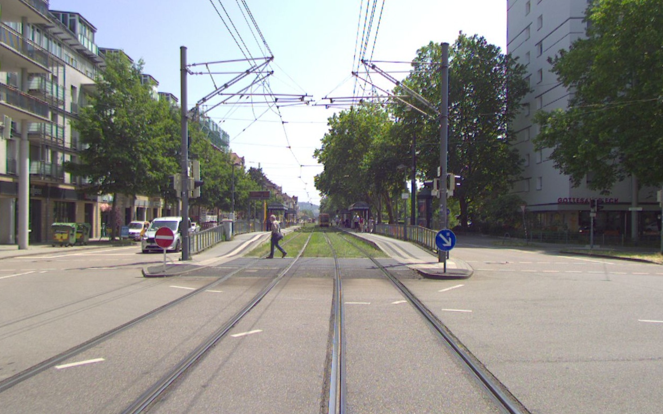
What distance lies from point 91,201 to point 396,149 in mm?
34379

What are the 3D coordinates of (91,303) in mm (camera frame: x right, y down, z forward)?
(-4442, 1711, 9430)

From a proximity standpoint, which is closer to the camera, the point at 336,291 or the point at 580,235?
the point at 336,291

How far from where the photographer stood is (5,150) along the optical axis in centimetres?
3278

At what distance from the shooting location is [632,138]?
35263 mm

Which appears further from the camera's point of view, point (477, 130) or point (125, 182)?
point (477, 130)

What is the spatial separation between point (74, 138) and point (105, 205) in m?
7.71

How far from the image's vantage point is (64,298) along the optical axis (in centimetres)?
1001

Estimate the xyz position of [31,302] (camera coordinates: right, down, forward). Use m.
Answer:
(-5.63, 1.71, 9.48)

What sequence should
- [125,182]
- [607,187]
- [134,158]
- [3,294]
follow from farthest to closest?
[607,187], [125,182], [134,158], [3,294]

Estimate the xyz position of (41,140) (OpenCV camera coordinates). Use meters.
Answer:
(-20.61, -4.54, 36.11)

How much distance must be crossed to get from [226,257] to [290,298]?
11.4m

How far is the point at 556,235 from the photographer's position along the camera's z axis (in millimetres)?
43557

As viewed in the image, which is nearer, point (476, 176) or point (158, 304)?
point (158, 304)

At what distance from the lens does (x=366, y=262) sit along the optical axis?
18927mm

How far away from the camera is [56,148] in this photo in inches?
1529

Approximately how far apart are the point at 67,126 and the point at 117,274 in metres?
31.0

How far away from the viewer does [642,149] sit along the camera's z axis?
33465 millimetres

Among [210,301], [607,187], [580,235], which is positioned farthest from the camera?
[607,187]

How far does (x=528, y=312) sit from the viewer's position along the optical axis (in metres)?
9.00

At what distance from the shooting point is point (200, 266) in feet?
52.5

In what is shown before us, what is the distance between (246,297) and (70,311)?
3165 mm

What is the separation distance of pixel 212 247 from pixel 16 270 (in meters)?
10.8
